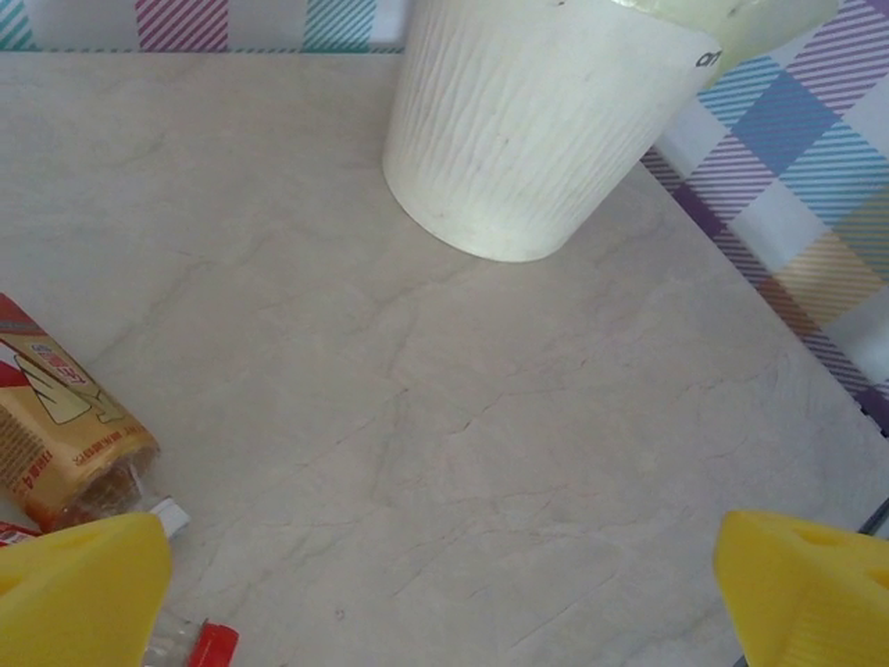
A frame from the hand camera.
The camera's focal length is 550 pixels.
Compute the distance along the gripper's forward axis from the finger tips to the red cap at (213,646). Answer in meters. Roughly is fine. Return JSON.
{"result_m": 0.10}
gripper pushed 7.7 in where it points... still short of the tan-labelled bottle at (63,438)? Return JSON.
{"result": false}
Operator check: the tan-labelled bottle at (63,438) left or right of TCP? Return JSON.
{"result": "left"}
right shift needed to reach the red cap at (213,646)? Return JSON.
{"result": false}
